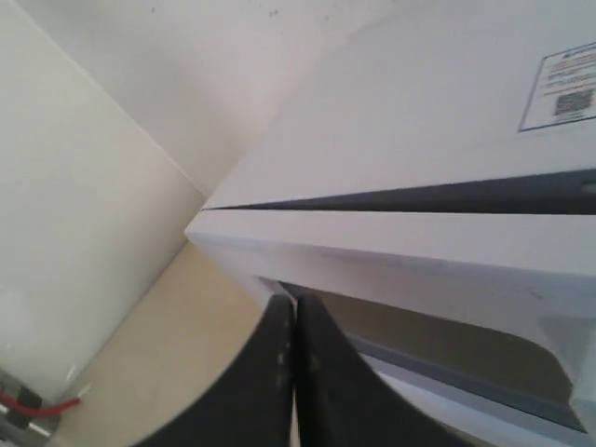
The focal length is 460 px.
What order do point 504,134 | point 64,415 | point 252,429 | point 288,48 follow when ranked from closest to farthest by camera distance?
1. point 252,429
2. point 504,134
3. point 288,48
4. point 64,415

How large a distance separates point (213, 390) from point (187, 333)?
0.760 m

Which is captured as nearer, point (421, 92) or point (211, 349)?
point (421, 92)

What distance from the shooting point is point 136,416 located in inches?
27.58

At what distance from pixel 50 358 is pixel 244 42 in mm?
667

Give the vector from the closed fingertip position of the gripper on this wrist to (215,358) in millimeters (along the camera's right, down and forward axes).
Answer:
(-121, 198, 572)

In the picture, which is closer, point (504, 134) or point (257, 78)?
point (504, 134)

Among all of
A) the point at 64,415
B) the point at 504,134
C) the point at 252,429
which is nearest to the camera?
the point at 252,429

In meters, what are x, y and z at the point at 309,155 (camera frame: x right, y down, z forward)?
(0.011, -0.040, 0.376)

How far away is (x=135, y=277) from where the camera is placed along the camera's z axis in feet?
3.046

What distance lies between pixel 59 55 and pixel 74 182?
0.720ft

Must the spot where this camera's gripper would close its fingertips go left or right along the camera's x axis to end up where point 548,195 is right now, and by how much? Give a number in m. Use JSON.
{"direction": "right", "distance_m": 0.110}

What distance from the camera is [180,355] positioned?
0.754 meters

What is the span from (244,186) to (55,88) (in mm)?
559

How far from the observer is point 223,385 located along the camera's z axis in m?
0.076

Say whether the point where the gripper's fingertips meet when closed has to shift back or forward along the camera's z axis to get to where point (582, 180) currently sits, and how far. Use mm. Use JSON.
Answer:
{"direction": "forward", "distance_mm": 71}

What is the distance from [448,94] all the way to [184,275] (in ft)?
2.525

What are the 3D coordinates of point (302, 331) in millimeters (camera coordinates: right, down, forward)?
(1, 27, 97)

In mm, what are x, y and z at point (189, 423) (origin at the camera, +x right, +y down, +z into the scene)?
(-15, 30, 64)

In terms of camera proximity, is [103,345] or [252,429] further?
[103,345]

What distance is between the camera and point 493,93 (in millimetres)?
278

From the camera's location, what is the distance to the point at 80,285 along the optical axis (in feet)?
2.841

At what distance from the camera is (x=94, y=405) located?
796 millimetres

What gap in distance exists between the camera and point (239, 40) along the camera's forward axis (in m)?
0.641

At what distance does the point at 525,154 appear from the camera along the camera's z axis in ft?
0.722

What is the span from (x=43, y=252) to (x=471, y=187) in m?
0.802

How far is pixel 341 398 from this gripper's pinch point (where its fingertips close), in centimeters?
4.9
